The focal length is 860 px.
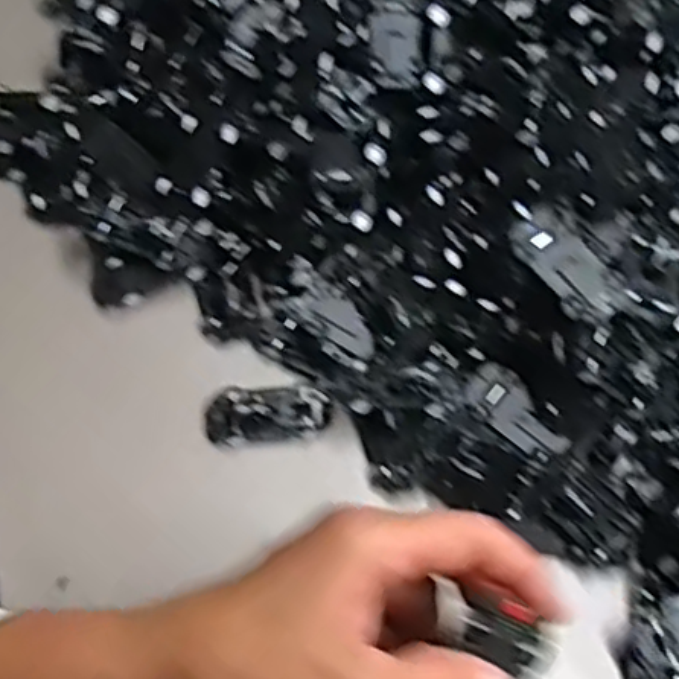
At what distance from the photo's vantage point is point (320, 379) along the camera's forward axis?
474 mm

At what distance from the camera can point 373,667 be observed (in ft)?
0.848

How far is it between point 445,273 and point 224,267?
0.124m

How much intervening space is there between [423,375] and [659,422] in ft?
0.420

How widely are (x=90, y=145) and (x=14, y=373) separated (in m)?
0.156

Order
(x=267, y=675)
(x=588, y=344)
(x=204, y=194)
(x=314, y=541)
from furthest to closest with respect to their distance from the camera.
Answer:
(x=204, y=194)
(x=588, y=344)
(x=314, y=541)
(x=267, y=675)

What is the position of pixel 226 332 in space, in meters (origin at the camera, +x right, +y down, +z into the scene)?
(-0.065, -0.003, 0.480)

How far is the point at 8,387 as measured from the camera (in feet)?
1.473

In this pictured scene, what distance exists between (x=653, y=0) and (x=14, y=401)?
483mm

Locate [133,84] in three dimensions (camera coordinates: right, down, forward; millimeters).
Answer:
(-129, -155, 539)

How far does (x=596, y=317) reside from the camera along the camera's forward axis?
43.3 centimetres

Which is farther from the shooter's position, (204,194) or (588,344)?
(204,194)

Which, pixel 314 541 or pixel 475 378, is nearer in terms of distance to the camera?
pixel 314 541

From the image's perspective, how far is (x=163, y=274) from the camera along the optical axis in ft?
1.614

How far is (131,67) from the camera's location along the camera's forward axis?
1.802ft

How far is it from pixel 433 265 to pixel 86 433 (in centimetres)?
20.8

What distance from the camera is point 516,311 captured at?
0.460 metres

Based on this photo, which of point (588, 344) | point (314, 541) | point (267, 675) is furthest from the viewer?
point (588, 344)

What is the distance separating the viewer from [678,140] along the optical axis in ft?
1.715

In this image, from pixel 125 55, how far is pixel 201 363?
0.703 feet

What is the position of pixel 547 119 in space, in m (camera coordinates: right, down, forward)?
(0.109, -0.115, 0.485)

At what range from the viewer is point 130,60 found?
0.549 m
